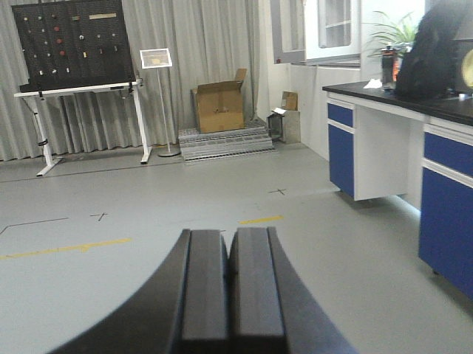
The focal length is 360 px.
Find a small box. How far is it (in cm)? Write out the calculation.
Pixel: (219, 99)
Endpoints: (196, 100), (242, 100)
Span in the image = 242 − 196 = 46 px
Real span ≈ 48.7 cm
Distance = focal length × real span ÷ span in the image = 360 × 48.7 ÷ 46 = 381.1 cm
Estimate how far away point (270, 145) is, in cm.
384.3
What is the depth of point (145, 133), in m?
3.972
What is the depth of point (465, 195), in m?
1.300
